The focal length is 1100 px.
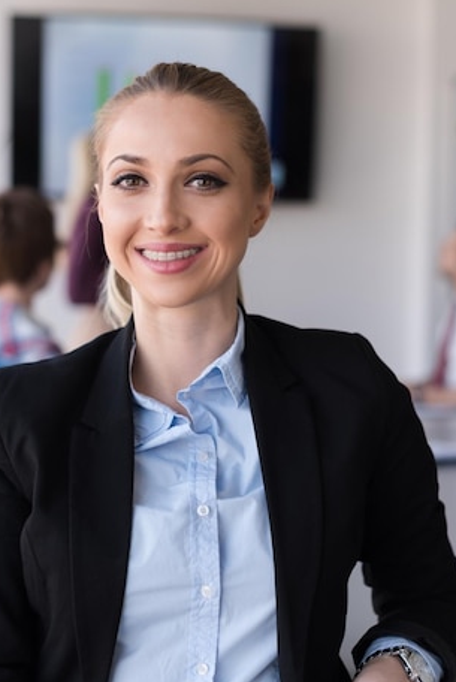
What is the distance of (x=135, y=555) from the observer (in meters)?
1.07

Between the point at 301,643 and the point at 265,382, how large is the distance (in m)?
0.26

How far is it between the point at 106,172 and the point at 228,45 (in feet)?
12.7

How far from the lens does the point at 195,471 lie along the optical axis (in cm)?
111

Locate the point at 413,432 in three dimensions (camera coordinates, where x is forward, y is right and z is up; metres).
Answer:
(1.17, 0.20, -0.10)

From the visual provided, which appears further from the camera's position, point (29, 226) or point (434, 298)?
point (434, 298)

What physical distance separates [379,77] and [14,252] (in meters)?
2.65

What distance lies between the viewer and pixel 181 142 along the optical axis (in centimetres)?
111

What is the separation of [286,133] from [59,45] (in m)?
1.07

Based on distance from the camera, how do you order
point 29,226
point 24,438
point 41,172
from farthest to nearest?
point 41,172 > point 29,226 > point 24,438

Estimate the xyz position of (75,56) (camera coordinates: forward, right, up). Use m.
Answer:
(4.75, -0.66, 1.23)

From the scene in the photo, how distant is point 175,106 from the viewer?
3.68 feet

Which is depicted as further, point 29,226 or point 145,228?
point 29,226

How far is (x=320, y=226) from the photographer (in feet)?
16.6

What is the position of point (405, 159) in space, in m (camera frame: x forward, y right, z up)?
(5.12, 0.82, 0.84)

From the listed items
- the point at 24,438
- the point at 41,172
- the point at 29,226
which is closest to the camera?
the point at 24,438

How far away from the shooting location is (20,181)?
4.75m

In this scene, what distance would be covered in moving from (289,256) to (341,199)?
363 mm

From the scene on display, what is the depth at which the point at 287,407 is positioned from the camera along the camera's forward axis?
113cm

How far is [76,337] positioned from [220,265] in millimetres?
1077

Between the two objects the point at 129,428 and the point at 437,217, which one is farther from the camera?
the point at 437,217

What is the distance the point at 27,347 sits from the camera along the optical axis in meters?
2.88

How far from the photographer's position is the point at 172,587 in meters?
1.07
